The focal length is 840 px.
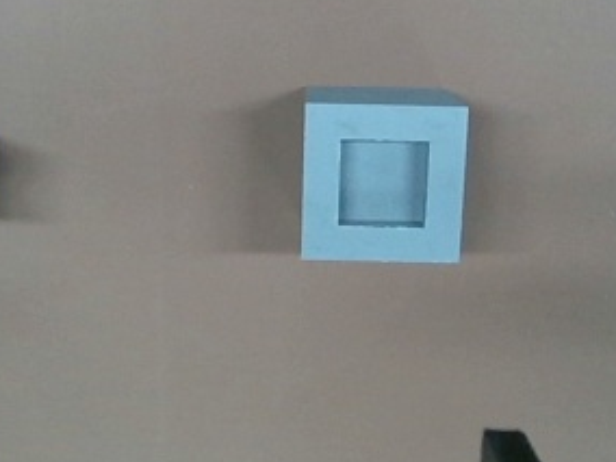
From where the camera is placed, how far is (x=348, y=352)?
22.86 inches

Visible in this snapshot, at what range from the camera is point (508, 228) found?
0.557 metres

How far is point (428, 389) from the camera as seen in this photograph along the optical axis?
0.589 metres

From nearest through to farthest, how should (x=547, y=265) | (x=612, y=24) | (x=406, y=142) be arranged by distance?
(x=406, y=142) → (x=612, y=24) → (x=547, y=265)

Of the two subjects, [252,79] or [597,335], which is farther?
[597,335]

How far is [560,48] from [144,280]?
31.2 cm

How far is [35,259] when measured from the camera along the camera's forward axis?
56.0 centimetres

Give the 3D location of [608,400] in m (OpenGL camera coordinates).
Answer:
(0.207, -0.116, -0.592)

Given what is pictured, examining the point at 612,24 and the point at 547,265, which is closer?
the point at 612,24

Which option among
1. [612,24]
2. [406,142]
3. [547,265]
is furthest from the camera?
[547,265]

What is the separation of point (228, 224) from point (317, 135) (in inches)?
4.85

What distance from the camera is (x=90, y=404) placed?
0.589 metres

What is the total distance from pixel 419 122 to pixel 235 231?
0.521 feet

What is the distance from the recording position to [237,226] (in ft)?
1.822

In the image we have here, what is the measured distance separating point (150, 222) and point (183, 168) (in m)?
0.043

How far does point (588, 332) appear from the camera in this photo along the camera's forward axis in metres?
0.578

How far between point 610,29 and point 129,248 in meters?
0.343

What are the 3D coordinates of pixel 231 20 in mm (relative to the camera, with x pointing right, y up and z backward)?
(-49, 133, -518)

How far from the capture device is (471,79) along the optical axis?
20.85 inches

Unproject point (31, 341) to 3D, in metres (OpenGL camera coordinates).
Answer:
(-0.188, -0.074, -0.576)

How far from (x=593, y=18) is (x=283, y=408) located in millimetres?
332

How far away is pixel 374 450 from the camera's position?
0.601 metres

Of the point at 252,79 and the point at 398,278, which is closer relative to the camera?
the point at 252,79
